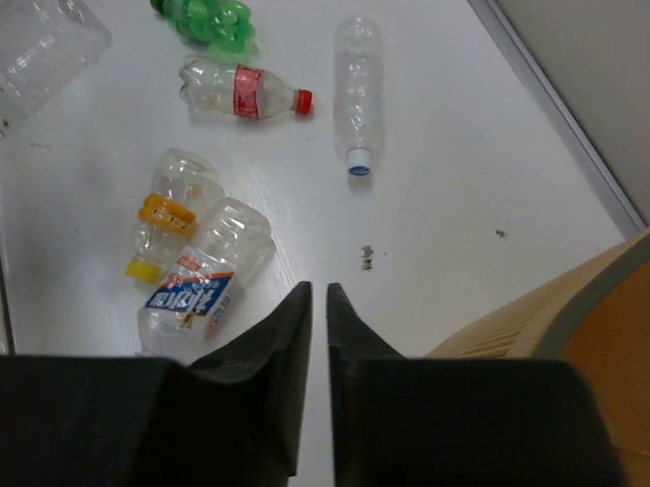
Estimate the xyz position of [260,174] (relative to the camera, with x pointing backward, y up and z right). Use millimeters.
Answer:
(-490, 82, -90)

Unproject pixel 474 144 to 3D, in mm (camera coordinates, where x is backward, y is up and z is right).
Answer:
(-522, 126, 185)

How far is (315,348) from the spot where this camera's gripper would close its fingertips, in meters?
0.293

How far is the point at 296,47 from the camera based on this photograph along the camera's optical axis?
0.558 meters

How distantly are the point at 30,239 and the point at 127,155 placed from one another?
144 mm

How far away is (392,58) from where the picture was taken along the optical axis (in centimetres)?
56.1

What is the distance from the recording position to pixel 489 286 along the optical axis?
459 millimetres

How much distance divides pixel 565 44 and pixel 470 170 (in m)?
0.231

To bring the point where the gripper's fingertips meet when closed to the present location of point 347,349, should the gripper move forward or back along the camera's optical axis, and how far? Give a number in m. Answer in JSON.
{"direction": "back", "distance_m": 0.065}

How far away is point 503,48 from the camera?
1.902ft

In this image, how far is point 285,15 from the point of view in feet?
1.889

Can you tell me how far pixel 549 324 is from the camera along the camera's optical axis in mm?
144

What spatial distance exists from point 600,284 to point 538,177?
0.411m

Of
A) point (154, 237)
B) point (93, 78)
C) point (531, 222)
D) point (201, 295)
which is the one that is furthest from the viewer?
point (93, 78)

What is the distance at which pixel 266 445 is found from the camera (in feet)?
0.207

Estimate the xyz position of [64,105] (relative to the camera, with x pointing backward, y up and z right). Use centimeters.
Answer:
(-50.8, 17.5, -34.8)

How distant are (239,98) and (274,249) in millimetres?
186

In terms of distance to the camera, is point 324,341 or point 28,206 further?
point 28,206

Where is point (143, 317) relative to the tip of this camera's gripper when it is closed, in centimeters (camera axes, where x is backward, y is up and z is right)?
(-21.8, -5.2, -17.1)

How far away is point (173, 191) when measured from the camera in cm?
43.5

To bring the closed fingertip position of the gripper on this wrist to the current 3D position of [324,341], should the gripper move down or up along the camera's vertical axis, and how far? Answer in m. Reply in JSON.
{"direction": "down", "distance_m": 0.089}

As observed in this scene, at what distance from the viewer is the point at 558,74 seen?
56.5 centimetres

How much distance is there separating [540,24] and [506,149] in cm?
20.7

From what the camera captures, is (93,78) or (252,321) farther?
(93,78)

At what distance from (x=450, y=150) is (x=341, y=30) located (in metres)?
0.220

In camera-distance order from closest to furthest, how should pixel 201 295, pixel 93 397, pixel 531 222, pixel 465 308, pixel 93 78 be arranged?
pixel 93 397, pixel 201 295, pixel 465 308, pixel 531 222, pixel 93 78

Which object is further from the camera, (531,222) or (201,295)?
(531,222)
